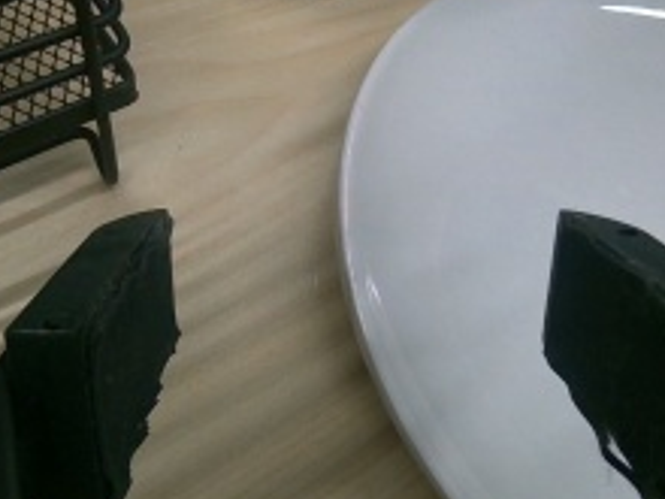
What's the distance to pixel x=642, y=388 from the camera position in cm? A rough figure will do. 8 cm
Order pixel x=648, y=161 and pixel x=207, y=373 by distance to the camera: which is closest? pixel x=207, y=373
Between pixel x=400, y=37 and pixel x=642, y=388, how far is it in cm? A rough figure will do. 12 cm
